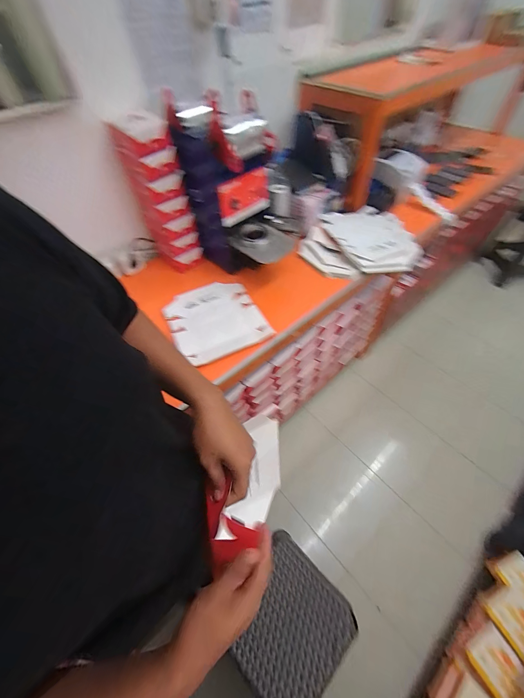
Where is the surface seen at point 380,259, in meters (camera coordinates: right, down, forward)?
(0.451, -0.338, 1.078)

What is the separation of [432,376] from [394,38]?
1904 millimetres

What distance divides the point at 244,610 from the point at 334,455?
4.068 feet

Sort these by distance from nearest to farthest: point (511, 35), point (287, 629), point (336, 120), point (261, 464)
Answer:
point (261, 464)
point (287, 629)
point (336, 120)
point (511, 35)

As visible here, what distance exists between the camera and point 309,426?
1.530m

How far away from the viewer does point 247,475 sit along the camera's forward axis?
1.242ft

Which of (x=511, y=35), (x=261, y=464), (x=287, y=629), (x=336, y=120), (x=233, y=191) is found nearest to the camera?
(x=261, y=464)

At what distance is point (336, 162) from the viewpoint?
3.884ft

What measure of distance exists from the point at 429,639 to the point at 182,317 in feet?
4.730

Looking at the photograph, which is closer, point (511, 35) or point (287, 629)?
point (287, 629)

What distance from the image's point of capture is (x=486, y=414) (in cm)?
166.5

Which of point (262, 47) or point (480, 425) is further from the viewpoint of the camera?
point (480, 425)

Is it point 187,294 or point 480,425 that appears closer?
point 187,294

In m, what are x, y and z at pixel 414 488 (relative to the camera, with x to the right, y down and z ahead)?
(0.775, 0.709, 1.441)

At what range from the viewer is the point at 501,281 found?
88.01 inches

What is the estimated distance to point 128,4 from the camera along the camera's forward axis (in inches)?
31.38

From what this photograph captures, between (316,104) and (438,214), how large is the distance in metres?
0.733

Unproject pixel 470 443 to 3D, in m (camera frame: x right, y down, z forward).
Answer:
(1.142, 0.517, 1.560)

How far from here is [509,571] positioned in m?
0.983

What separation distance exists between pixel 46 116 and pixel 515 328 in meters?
2.700

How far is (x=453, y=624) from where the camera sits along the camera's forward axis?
103.2cm

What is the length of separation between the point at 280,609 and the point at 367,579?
701 mm

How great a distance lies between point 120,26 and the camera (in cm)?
81.7
